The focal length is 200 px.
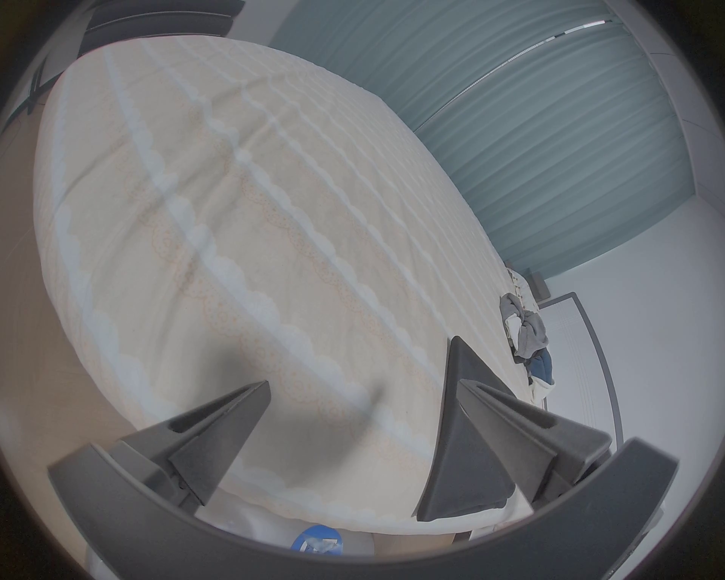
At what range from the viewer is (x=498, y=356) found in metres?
0.38

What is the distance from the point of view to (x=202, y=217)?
3.92 inches

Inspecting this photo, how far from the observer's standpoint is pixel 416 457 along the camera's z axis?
134 millimetres

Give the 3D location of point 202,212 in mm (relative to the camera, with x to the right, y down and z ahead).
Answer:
(-103, -51, 101)

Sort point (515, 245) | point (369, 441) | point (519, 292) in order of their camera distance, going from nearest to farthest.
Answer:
point (369, 441), point (519, 292), point (515, 245)

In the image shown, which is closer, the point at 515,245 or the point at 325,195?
the point at 325,195

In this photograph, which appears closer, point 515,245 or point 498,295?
point 498,295

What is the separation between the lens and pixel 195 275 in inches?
3.48

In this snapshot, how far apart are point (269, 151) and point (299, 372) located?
199 millimetres

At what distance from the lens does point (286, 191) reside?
155 mm

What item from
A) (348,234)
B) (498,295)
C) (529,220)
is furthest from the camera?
(529,220)

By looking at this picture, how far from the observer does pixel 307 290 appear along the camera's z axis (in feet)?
0.44

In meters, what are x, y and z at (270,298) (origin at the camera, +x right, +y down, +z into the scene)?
(-0.056, 0.005, 0.114)

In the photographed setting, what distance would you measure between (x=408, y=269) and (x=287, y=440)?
0.680ft

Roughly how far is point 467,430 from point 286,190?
30.9 centimetres

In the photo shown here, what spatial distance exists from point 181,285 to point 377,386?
144 mm

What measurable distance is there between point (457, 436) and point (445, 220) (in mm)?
458

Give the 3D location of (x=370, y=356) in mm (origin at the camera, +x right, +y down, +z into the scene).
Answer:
(7, 51, 148)

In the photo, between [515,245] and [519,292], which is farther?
[515,245]

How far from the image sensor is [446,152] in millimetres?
1157

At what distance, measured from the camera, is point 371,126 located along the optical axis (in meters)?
0.41

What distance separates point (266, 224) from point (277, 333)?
79 mm

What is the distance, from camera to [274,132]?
0.17 m
